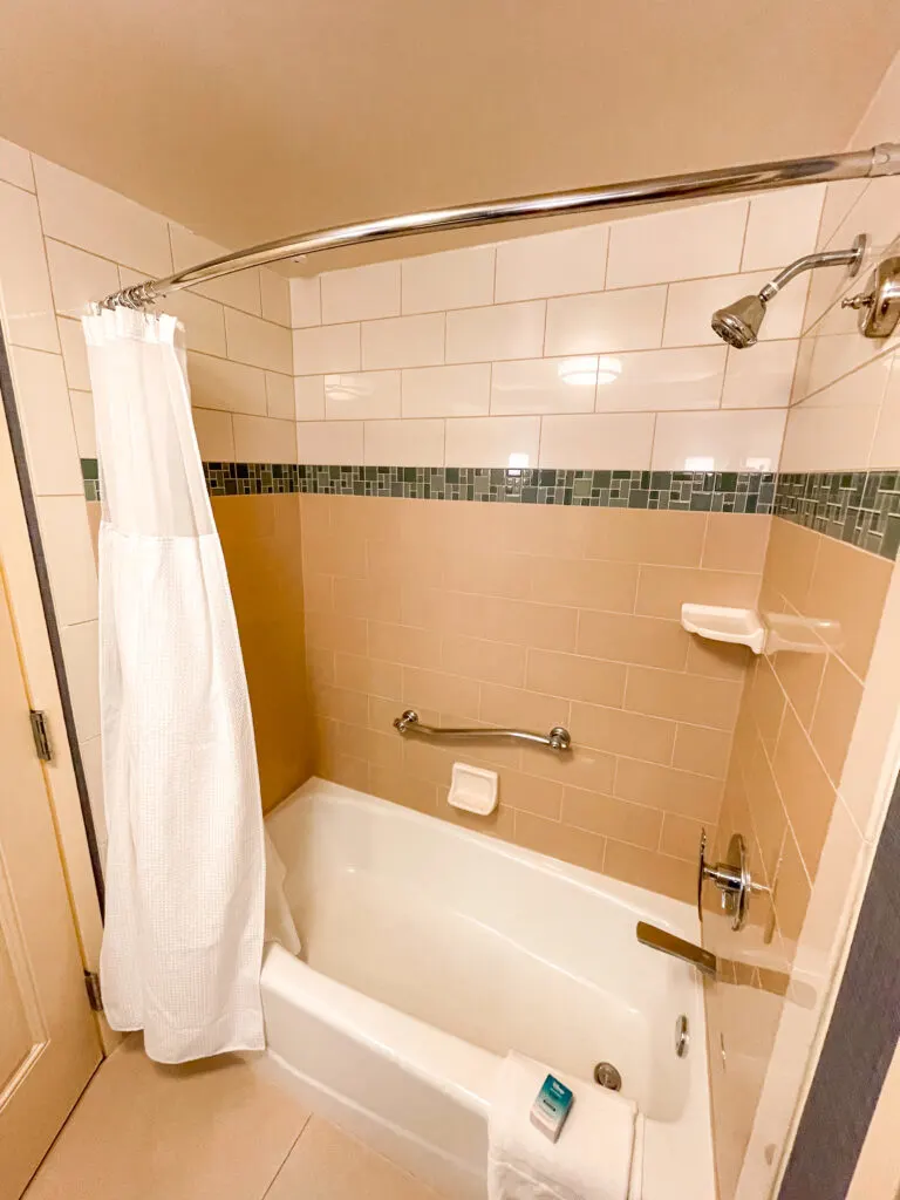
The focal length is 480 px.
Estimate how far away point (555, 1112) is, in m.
0.861
